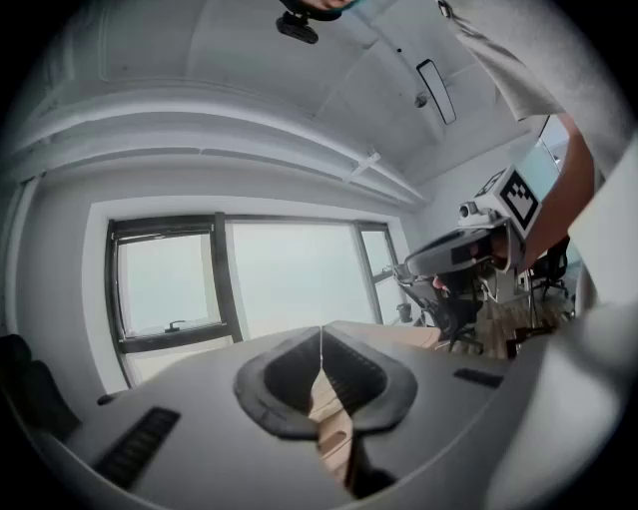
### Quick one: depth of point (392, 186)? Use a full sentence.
The camera is separated from point (392, 186) by 178.7 centimetres.

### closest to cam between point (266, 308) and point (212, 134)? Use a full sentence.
Between point (212, 134) and point (266, 308), the nearer to the camera turns out to be point (212, 134).

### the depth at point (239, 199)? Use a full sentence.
Point (239, 199) sits 95.6 centimetres from the camera.

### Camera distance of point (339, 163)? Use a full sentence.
From the lens, point (339, 163) is about 119.0 centimetres away.

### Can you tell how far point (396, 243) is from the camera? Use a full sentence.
Seen from the camera, point (396, 243) lies at a depth of 251.4 centimetres.

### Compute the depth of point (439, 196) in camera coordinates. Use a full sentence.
The depth at point (439, 196) is 255.8 centimetres.

